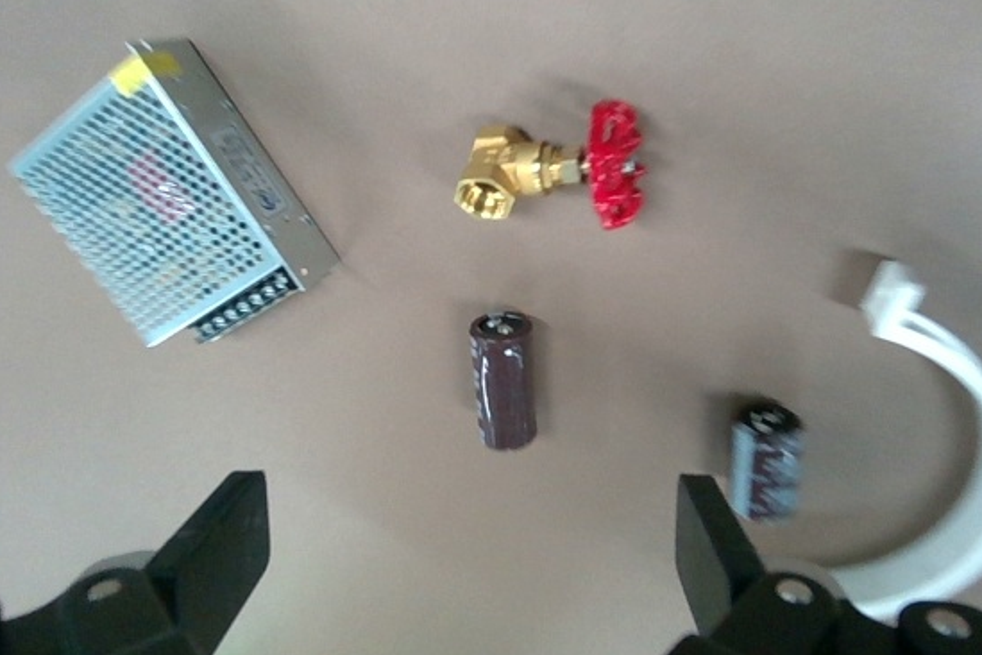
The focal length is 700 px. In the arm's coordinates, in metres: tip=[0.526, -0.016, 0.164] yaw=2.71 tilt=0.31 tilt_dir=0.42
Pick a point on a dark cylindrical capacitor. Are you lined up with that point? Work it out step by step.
Dark cylindrical capacitor: at (505, 378)
Where the gripper would land: (569, 265)
Gap right in the picture: about -0.028 m
Gap up in the picture: about -0.049 m
Picture right, in the arm's axes = (cos(yaw), sin(yaw)) = (cos(2.71), sin(2.71)) = (-0.908, 0.418)
Picture up, in the arm's axes = (-sin(yaw), cos(yaw)) = (-0.418, -0.908)
Move = gap right * picture right + gap up * picture up = -0.028 * (-0.908, 0.418) + (-0.049) * (-0.418, -0.908) = (0.046, 0.033) m
Goal = tip + move = (0.526, -0.016) + (0.046, 0.033) = (0.572, 0.017) m
Distance to move = sqrt(0.046^2 + 0.033^2) = 0.057 m
Lined up (within 0.02 m)? 0.057 >= 0.02, so no
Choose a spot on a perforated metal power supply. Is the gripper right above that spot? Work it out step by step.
Perforated metal power supply: at (172, 192)
Where the gripper would land: (569, 265)
Gap right in the picture: about -0.180 m
Gap up in the picture: about 0.038 m
Picture right, in the arm's axes = (cos(yaw), sin(yaw)) = (cos(2.71), sin(2.71)) = (-0.908, 0.418)
Picture up, in the arm's axes = (-sin(yaw), cos(yaw)) = (-0.418, -0.908)
Move = gap right * picture right + gap up * picture up = -0.180 * (-0.908, 0.418) + 0.038 * (-0.418, -0.908) = (0.148, -0.110) m
Goal = tip + move = (0.526, -0.016) + (0.148, -0.110) = (0.674, -0.126) m
Distance to move = sqrt(0.148^2 + (-0.110)^2) = 0.184 m
Lined up (within 0.02 m)? 0.184 >= 0.02, so no
